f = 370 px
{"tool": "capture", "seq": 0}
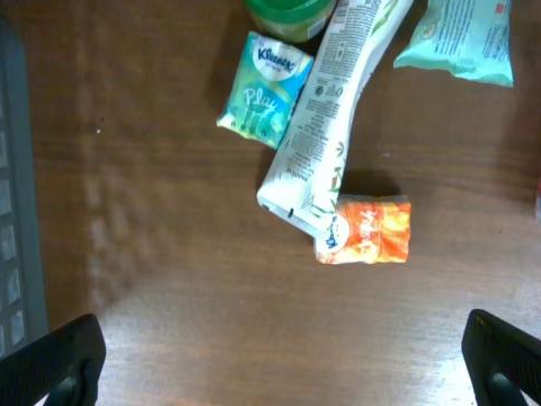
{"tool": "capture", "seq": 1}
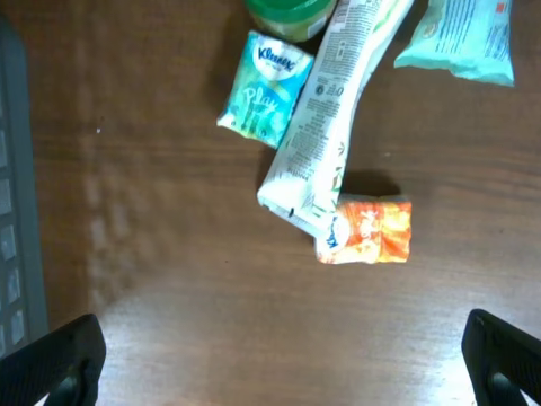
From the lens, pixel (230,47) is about 0.298 metres away.
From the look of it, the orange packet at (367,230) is 0.287 metres from the camera.
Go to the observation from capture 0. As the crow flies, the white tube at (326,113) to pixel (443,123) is 0.106 metres.
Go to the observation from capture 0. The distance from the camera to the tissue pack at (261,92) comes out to 0.269 metres.
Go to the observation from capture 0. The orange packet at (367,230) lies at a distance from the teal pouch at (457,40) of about 0.147 metres.
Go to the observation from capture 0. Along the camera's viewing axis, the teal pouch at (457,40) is 0.239 metres out.
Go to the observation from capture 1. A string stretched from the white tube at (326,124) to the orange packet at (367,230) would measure 0.091 metres.
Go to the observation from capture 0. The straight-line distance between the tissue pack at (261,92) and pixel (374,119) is 0.096 metres.
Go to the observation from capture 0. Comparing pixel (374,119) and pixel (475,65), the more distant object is pixel (374,119).
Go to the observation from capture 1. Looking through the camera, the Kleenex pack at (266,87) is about 0.268 metres away.
